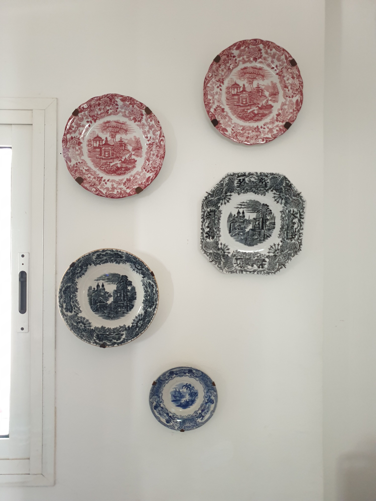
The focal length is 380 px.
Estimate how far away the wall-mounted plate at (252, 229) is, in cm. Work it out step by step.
Edges: (201, 222), (304, 222)
True size: about 25.0 cm
Size in the image = 304 - 201 = 103 px
Depth = focal length * true size / size in the image = 380 * 25.0 / 103 = 92.2 cm
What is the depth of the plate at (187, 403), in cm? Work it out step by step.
Edges: (149, 399), (217, 399)
True size: about 16.8 cm
Size in the image = 217 - 149 = 68 px
Depth = focal length * true size / size in the image = 380 * 16.8 / 68 = 93.9 cm
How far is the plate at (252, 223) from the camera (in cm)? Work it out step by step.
Edges: (201, 223), (303, 223)
True size: about 25.1 cm
Size in the image = 303 - 201 = 102 px
Depth = focal length * true size / size in the image = 380 * 25.1 / 102 = 93.5 cm
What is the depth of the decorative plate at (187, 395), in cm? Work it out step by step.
Edges: (149, 399), (217, 399)
True size: about 16.8 cm
Size in the image = 217 - 149 = 68 px
Depth = focal length * true size / size in the image = 380 * 16.8 / 68 = 93.9 cm
